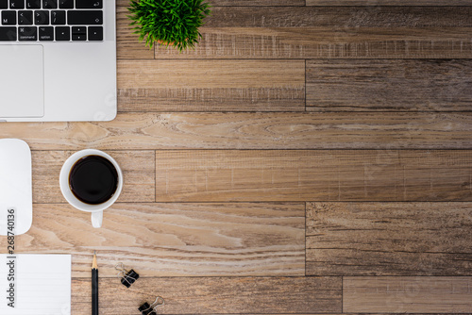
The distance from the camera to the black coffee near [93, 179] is 60.8 cm.
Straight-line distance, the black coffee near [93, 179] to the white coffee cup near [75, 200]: 3.2 cm.
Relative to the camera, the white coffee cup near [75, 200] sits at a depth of 59.5 cm.
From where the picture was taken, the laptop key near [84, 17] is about 60.2 cm away.
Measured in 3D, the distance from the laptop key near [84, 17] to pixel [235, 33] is 17.3 cm.
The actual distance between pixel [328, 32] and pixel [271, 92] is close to 9.9 cm.
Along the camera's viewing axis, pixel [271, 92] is 63.2 cm out.
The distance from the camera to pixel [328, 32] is 63.0 cm.
